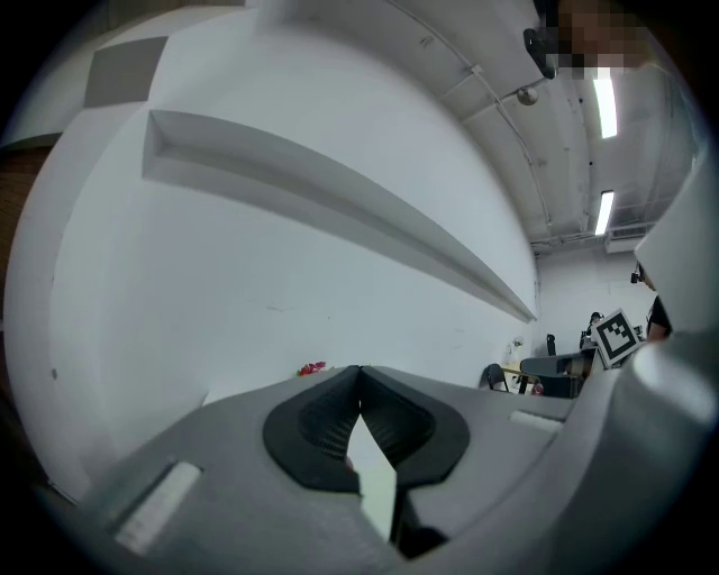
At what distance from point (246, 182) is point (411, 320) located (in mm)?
888

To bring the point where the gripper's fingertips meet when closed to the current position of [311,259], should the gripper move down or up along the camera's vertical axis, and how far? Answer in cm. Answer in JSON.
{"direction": "up", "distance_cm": 14.2}

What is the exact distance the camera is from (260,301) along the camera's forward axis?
0.474 meters

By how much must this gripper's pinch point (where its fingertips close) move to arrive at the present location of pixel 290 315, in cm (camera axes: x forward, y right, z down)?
(40.7, -23.1, 4.2)

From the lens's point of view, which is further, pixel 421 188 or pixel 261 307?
pixel 421 188

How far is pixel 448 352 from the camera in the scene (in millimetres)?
940

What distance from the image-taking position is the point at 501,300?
157.3cm

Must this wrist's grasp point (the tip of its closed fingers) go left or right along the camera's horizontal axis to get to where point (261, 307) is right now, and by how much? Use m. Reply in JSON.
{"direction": "left", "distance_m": 0.310}

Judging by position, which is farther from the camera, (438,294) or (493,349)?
(493,349)

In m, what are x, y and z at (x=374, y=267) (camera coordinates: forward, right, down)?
(0.703, 0.062, -0.074)

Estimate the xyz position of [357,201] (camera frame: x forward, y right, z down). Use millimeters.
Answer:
(651, -8, -344)

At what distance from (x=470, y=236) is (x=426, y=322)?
56.7 centimetres

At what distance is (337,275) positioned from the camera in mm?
614

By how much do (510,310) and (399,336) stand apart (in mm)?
2084

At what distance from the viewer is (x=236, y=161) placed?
1.460ft

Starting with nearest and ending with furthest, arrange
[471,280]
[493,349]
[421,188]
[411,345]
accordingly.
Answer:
[421,188] → [411,345] → [471,280] → [493,349]

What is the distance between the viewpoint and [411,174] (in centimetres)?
63.9

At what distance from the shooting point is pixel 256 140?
378 mm

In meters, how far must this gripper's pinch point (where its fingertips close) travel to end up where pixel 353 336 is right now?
0.531

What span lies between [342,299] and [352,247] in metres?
0.208

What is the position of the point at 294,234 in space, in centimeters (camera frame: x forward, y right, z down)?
(54.7, -22.3, -17.6)

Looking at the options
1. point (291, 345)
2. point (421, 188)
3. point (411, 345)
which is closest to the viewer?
point (291, 345)

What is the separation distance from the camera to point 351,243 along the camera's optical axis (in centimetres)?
65.7

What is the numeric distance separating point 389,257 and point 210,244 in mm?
677

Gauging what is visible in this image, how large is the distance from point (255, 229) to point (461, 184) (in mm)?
1179

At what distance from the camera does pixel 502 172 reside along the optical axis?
171.0 cm

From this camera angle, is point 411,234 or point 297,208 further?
point 411,234
